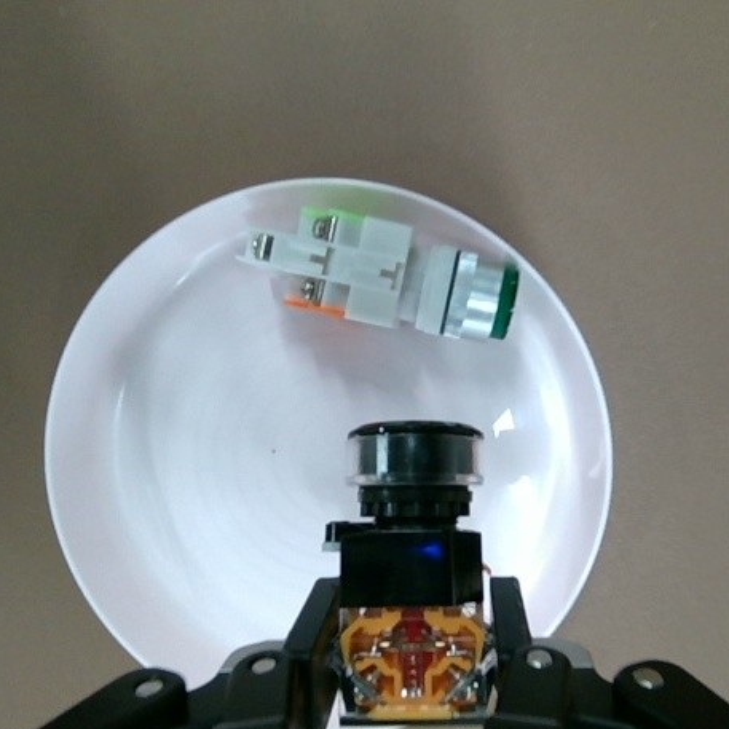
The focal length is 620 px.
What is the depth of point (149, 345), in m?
0.207
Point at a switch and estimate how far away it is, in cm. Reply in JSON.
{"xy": [415, 583], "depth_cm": 14.3}
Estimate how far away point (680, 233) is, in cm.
21.2
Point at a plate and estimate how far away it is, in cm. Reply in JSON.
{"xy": [166, 463], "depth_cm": 21.3}
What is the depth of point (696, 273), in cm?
21.3
